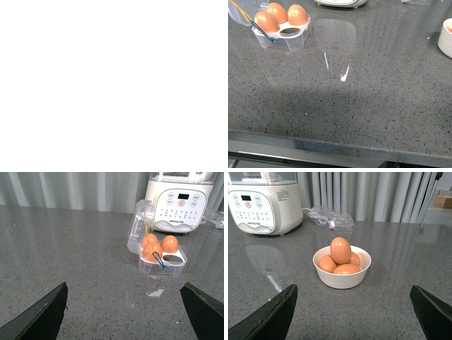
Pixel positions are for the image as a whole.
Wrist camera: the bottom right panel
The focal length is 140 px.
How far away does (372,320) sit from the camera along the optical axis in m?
0.22

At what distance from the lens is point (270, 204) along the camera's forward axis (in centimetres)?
41.4

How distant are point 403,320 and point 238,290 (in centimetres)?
30.2

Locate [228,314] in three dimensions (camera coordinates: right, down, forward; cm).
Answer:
(-17.9, 9.1, 22.2)

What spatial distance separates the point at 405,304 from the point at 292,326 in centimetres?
19.0

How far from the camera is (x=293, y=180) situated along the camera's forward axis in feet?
1.94

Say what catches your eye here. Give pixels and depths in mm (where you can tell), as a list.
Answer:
- cable (332, 225)
- white bowl (342, 278): 245 mm

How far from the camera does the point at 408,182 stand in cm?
58.3

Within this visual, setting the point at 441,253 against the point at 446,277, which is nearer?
the point at 446,277

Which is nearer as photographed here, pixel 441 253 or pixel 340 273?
pixel 340 273

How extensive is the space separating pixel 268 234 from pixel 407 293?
1.476ft

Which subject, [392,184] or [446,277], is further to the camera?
[392,184]

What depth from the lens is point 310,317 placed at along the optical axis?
0.719 feet

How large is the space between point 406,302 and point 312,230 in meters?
0.44

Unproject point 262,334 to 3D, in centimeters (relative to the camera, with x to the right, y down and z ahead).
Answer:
(-3.6, 3.6, 6.4)

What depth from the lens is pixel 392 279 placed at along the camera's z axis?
0.992 feet

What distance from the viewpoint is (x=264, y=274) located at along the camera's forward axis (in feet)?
1.02

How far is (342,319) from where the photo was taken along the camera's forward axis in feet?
0.71
